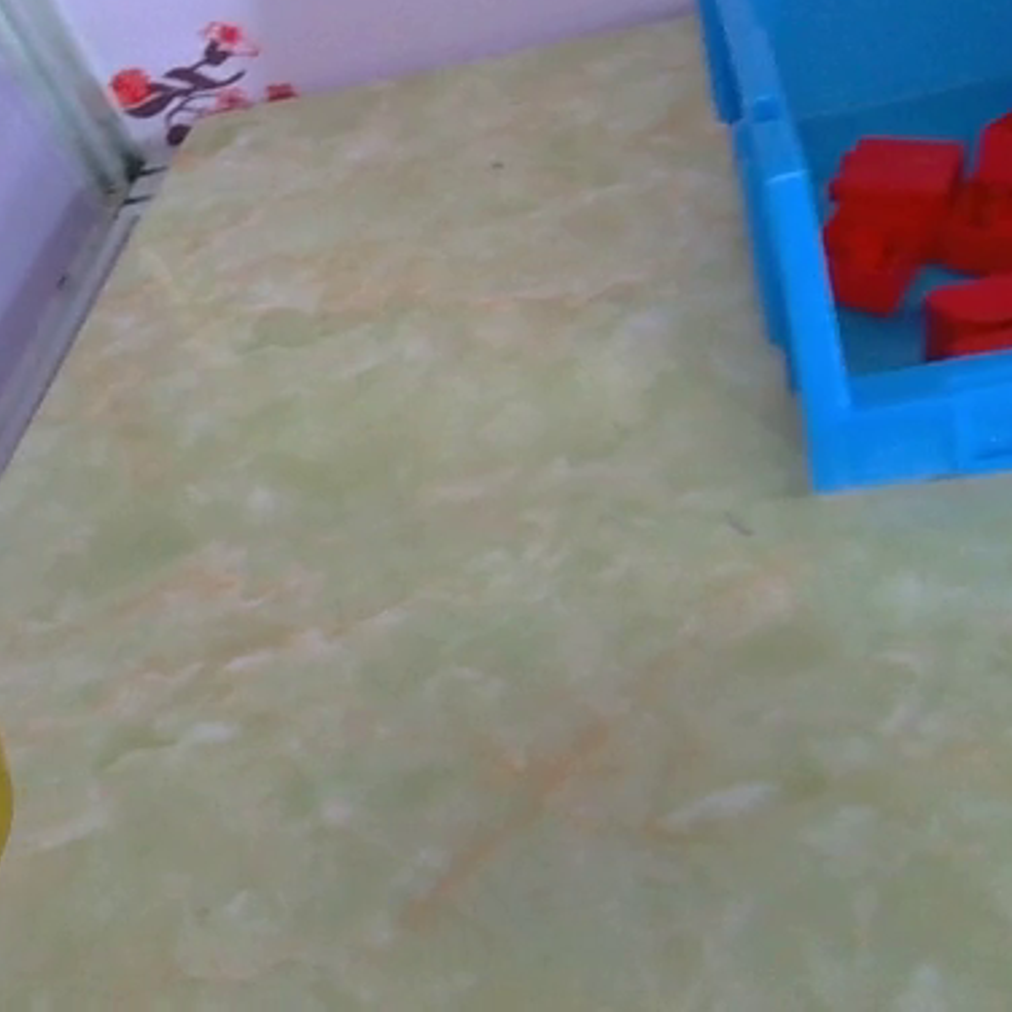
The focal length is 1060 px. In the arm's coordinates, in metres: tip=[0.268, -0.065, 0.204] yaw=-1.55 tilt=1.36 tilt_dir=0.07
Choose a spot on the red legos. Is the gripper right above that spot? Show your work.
Red legos: pixel (989, 232)
Spot straight below the gripper: below the picture
Gap right in the picture ~ 0.121 m
Gap up in the picture ~ 0.251 m
Picture right, in the arm's axes = (cos(yaw), sin(yaw)) = (cos(-1.55), sin(-1.55)) = (0.021, -1.000)
Picture up, in the arm's axes = (-sin(yaw), cos(yaw)) = (1.000, 0.021)
Move = gap right * picture right + gap up * picture up = 0.121 * (0.021, -1.000) + 0.251 * (1.000, 0.021) = (0.254, -0.116) m
New position = tip + move = (0.268, -0.065) + (0.254, -0.116) = (0.522, -0.181) m
Distance to move = sqrt(0.254**2 + (-0.116)**2) = 0.279 m
Lined up (within 0.02 m)? 0.279 >= 0.02, so no
